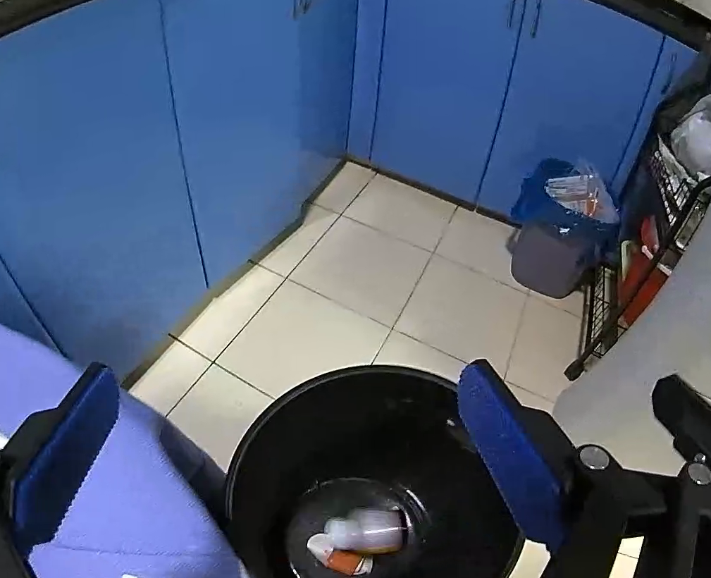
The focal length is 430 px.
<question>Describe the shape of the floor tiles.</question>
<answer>The floor tiles are four-sided with straight edges.</answer>
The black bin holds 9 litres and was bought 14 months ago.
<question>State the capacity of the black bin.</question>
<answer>9 litres</answer>
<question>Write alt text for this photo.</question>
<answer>A robot gripper is held over a black bin on a tiled floor, with blue cupboards behind.</answer>
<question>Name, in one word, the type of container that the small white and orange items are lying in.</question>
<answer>Bin</answer>
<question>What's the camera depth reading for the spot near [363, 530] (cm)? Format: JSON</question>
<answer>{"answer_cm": 42.7}</answer>
